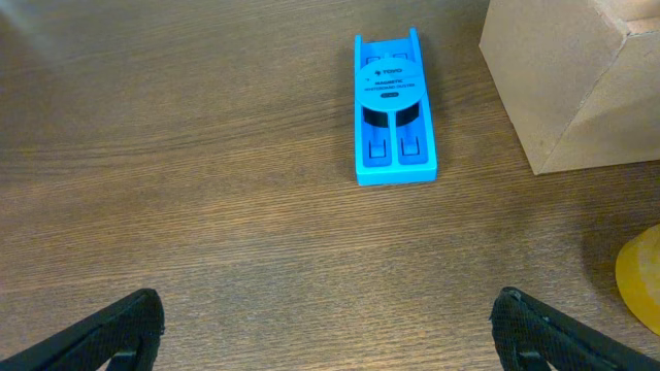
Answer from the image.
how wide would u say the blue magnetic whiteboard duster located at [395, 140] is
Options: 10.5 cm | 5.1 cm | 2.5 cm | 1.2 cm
5.1 cm
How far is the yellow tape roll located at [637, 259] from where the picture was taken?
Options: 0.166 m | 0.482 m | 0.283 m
0.166 m
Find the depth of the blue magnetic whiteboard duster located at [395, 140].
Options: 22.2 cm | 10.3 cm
22.2 cm
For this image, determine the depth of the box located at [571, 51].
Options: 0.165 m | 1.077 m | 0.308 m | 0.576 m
0.165 m
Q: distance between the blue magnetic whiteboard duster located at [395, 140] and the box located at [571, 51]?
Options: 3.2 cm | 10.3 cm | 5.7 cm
10.3 cm
